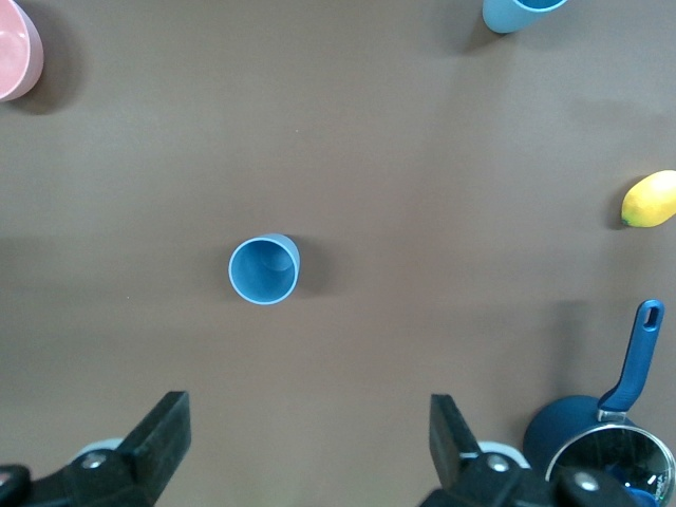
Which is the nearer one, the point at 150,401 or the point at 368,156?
the point at 368,156

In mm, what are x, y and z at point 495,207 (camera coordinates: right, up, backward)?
(208, 64, -547)

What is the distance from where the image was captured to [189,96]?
52.4cm

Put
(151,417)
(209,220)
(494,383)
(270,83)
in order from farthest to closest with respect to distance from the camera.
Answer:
(494,383), (209,220), (270,83), (151,417)

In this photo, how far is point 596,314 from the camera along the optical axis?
1.886 feet

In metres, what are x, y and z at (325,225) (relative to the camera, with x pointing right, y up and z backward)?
(-0.020, 0.040, -0.555)

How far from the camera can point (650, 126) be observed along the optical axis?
1.718 feet

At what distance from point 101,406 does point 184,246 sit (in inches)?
11.30

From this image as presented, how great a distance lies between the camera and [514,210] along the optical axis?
0.548 metres

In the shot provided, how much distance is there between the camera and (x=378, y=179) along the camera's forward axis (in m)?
0.542

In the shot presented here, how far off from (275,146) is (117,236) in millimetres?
253

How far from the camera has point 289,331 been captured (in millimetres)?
586

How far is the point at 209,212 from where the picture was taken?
554 millimetres

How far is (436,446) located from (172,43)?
1.828ft

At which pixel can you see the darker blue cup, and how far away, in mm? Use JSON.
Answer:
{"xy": [264, 270], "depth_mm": 557}

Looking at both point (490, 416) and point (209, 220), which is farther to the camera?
point (490, 416)

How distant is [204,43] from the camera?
51.1 centimetres

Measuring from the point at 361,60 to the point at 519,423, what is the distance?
0.562 meters
